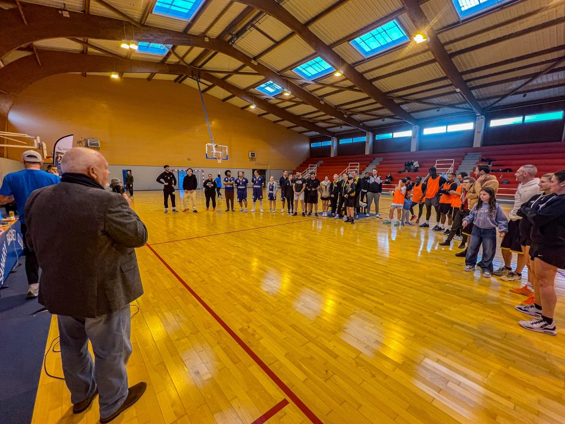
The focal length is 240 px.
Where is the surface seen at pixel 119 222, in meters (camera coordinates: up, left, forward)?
(-0.06, 0.83, 1.23)

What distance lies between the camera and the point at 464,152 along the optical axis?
16.3 metres

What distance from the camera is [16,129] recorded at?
13658 millimetres

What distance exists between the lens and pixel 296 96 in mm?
15531

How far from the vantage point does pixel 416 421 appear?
4.54 ft

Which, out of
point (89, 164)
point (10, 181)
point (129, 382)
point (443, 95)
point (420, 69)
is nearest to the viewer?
point (89, 164)

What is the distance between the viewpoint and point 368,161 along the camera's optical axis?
2134 centimetres

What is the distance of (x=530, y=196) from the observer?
2.90 metres

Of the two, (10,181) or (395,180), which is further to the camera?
(395,180)

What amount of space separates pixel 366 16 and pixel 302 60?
14.0 ft

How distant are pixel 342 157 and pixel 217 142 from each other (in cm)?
1233

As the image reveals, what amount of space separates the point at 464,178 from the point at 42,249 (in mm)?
6047

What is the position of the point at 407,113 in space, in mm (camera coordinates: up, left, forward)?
(7415, -9483, 17620)

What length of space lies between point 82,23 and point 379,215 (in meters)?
13.1

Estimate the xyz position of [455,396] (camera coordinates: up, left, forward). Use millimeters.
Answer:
(-1245, -1170, 1543)

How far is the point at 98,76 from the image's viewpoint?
15873mm

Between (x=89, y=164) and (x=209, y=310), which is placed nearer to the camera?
(x=89, y=164)

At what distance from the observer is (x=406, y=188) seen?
261 inches

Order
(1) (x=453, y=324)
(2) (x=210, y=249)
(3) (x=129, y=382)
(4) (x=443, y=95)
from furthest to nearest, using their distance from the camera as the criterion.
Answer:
(4) (x=443, y=95), (2) (x=210, y=249), (1) (x=453, y=324), (3) (x=129, y=382)

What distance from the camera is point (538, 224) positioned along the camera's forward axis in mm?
2127

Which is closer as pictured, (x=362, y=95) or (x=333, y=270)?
(x=333, y=270)

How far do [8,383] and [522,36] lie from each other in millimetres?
15301

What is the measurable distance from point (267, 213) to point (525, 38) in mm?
12060
